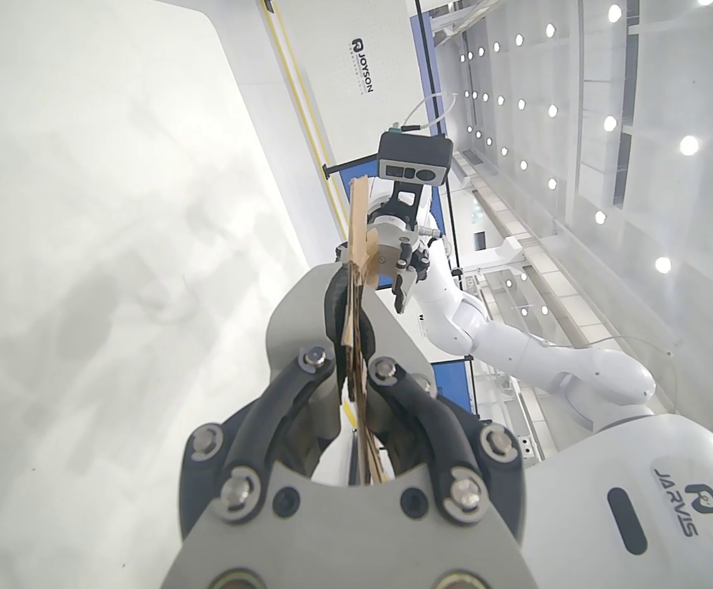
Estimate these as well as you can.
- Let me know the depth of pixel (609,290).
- 4599mm
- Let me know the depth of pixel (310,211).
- 2520mm
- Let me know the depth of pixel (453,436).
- 69mm
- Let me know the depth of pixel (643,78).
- 3159mm
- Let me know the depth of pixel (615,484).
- 333mm
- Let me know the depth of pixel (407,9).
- 2204mm
